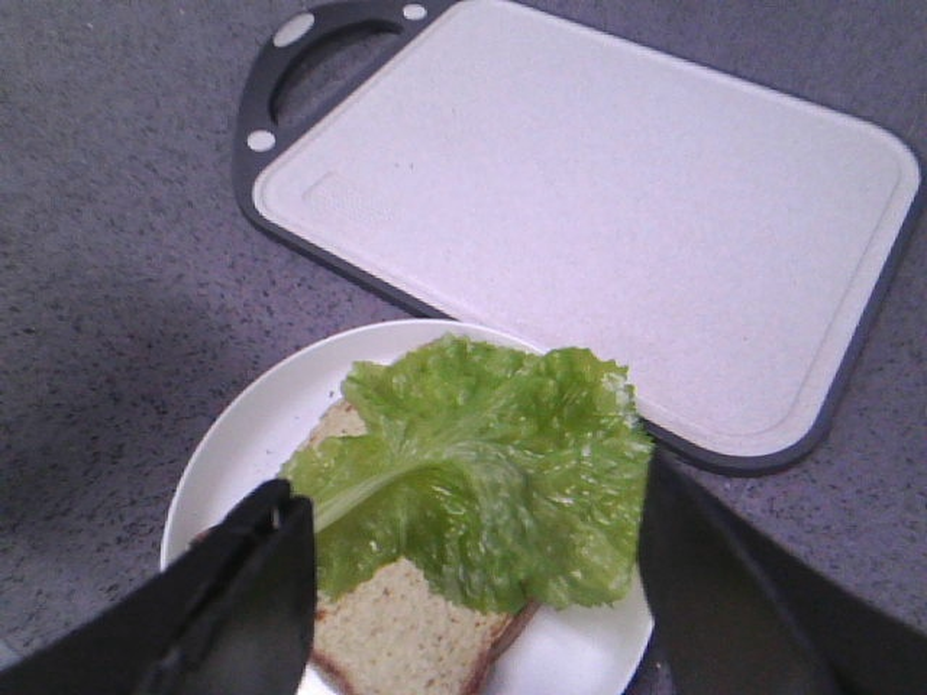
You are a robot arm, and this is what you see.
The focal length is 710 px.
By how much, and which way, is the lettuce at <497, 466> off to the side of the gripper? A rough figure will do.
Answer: 1 centimeter right
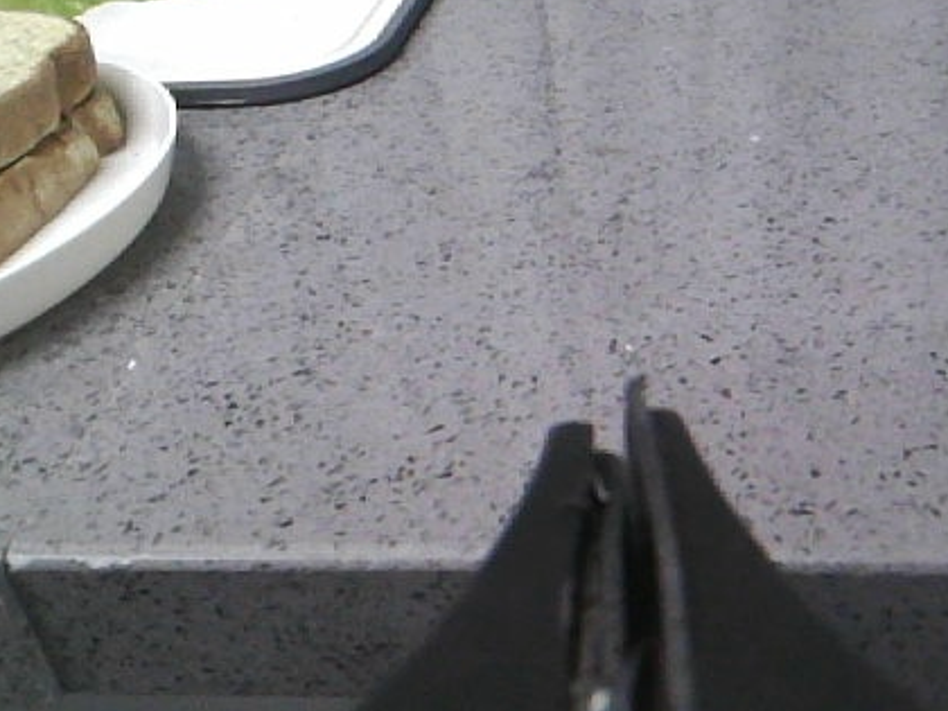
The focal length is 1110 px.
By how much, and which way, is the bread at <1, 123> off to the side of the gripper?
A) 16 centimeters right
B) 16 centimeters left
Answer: B
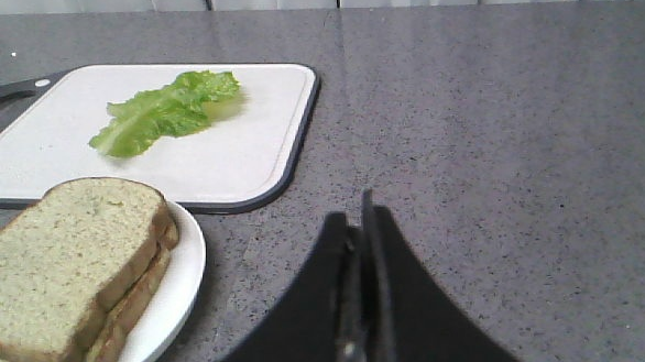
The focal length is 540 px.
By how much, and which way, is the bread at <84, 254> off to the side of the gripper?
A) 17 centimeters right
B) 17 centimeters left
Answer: B
